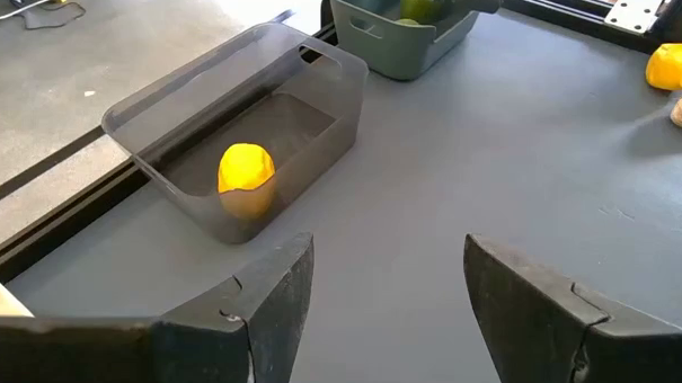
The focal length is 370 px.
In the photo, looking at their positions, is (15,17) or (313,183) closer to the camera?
(313,183)

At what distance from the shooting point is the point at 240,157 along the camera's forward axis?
30.3 centimetres

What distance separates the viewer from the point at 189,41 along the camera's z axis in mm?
1945

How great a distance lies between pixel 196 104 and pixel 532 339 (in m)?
0.353

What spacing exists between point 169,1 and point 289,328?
102.79 inches

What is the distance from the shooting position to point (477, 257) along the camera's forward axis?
0.092 m

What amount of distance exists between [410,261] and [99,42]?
230.7 cm

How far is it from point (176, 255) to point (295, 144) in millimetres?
152

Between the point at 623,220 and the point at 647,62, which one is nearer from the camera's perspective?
the point at 623,220

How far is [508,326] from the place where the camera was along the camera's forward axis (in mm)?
78

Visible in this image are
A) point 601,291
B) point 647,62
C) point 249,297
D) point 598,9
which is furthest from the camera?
point 598,9

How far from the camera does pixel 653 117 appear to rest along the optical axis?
39.2 cm

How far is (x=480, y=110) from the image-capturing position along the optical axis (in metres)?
0.403

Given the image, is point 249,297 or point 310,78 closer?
point 249,297

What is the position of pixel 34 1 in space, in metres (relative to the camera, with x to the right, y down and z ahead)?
(-1.792, -1.111, 2.156)

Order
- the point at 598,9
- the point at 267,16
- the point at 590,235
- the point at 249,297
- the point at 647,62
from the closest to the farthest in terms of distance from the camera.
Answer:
1. the point at 249,297
2. the point at 590,235
3. the point at 647,62
4. the point at 598,9
5. the point at 267,16

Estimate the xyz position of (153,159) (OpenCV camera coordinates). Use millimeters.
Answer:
(-176, -30, 346)

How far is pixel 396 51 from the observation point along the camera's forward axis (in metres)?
0.397

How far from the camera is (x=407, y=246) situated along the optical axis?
306 millimetres

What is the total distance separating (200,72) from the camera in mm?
335

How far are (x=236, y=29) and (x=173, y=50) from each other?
34.9cm

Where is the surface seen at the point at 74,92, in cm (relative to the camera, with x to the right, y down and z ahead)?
(-124.9, -46.3, 172.3)

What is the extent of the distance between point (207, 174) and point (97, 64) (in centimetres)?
195.1
